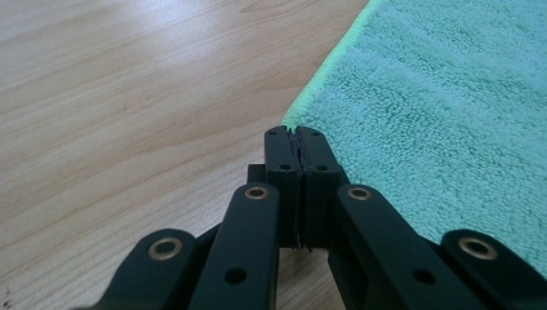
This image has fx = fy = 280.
### How much distance lies between the point at (87, 230) and the point at (262, 114), point to point, in mm? Digits only.
82

### Which lies at the greater depth: the point at (118, 14) or the point at (87, 230)?
point at (118, 14)

### How far is the point at (262, 207) to the point at (118, 14), in mm? Digits only.
152

### Estimate the camera's range to the point at (262, 114). [mm] Digits only.
127

### What's the depth of the point at (262, 207) in this frame, in mm? Digits only.
70

